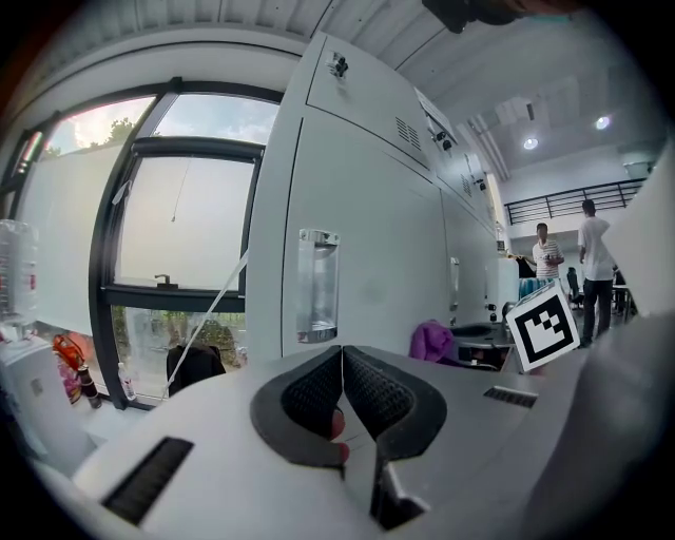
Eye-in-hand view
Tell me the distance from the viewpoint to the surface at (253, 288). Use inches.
4.9 in

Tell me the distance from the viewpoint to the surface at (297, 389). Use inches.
2.5 in

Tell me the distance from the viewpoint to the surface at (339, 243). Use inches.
6.4 in

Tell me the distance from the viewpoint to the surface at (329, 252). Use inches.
6.2 in

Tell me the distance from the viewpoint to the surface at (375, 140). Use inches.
7.9 in

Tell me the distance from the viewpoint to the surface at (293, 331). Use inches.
5.4 in

